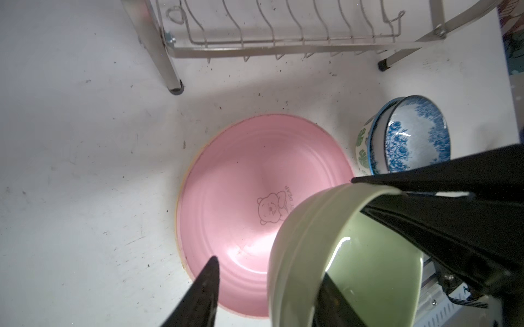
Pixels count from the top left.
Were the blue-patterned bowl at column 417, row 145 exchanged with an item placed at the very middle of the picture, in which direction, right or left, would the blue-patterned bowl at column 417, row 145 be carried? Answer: Left.
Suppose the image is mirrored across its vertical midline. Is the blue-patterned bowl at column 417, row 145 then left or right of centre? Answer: Left.
